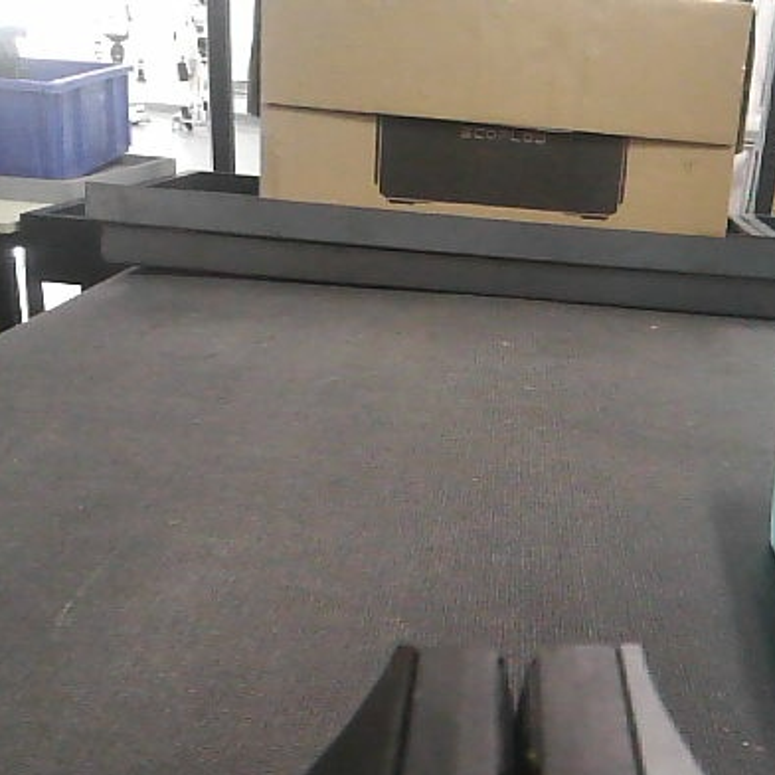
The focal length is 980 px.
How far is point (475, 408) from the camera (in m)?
0.681
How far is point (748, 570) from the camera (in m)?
0.487
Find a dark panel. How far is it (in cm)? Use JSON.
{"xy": [503, 165], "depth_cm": 98.4}
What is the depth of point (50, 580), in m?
0.432
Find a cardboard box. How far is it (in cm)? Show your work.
Pixel: (503, 56)
Edge pixels: (262, 89), (741, 121)
Apparent size = sqrt((741 - 262)^2 + (121 - 89)^2) = 480 px
Actual size: about 46.8 cm
Depth = focal length * actual size / apparent size = 980 * 46.8 / 480 = 95.5 cm
